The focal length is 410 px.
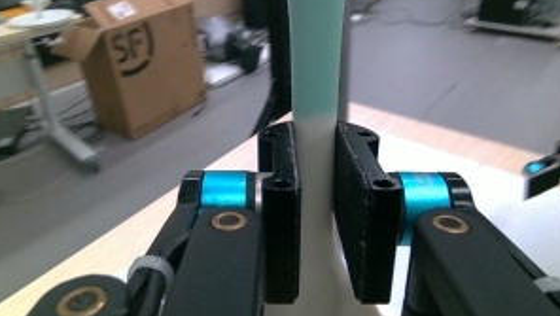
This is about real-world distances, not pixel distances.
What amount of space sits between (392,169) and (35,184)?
1.604 m

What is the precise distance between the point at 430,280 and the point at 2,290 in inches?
59.76

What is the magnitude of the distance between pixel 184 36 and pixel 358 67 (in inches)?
46.75

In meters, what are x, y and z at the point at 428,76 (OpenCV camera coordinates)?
(0.901, -0.496, 2.484)

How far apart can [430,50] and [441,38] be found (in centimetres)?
28.0

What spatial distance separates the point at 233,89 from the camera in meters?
2.379

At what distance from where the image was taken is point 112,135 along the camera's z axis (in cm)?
199.9

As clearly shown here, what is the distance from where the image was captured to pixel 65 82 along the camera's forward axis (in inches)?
98.16

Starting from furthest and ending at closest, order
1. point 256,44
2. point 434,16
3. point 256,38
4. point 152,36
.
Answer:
point 434,16, point 256,38, point 256,44, point 152,36

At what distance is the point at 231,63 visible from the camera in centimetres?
261.1

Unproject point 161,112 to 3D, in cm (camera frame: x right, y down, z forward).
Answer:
(-59.2, -22.8, 203.8)

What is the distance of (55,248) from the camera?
54.43 inches

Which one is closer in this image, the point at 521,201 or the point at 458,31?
the point at 521,201

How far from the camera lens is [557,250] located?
1.484ft

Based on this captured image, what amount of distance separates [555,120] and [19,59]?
2.493m

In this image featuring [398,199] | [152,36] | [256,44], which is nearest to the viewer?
[398,199]

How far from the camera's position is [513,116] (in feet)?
6.757

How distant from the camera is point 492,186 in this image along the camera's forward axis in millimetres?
546

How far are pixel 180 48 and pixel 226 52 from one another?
0.624 metres

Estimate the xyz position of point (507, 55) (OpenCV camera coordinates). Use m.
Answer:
(1.519, -0.683, 2.716)

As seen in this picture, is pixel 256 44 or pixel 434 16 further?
pixel 434 16

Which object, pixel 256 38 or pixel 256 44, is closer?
pixel 256 44

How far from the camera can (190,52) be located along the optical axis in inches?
81.38
